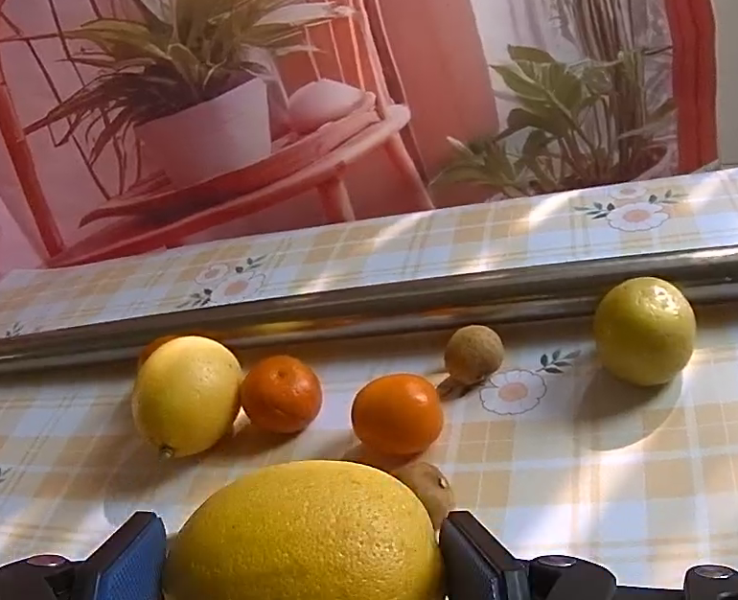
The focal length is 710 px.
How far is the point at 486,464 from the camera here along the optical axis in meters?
0.295

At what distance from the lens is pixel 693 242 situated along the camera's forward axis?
0.380 meters

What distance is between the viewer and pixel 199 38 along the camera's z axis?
66.7 centimetres

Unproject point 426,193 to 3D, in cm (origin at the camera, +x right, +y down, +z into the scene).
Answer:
(7.0, -12.7, 84.8)

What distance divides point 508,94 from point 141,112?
1.408 feet

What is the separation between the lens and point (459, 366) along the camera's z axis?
330 millimetres

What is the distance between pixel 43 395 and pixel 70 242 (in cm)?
31.8

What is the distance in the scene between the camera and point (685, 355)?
0.940 ft

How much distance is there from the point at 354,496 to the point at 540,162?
0.830 metres

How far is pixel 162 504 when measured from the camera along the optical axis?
0.328 meters

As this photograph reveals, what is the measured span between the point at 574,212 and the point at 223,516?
37.8cm

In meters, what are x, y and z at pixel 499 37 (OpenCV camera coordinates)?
(0.157, -0.309, 0.797)

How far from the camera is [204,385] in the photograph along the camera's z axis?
0.331 metres

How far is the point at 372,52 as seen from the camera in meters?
0.750

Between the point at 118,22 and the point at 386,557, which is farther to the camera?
the point at 118,22

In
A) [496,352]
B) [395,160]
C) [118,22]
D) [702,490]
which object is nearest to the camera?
[702,490]

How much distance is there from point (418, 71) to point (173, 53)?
10.80 inches

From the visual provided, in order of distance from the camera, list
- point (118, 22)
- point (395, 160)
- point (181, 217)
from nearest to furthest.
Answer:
point (118, 22), point (181, 217), point (395, 160)

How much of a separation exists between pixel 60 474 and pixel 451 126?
61.6 centimetres

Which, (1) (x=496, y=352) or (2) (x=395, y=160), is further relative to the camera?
(2) (x=395, y=160)

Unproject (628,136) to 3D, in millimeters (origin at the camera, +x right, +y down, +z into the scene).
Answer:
(351, -223, 905)

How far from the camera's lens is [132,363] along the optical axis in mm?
439

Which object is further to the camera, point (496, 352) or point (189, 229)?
point (189, 229)
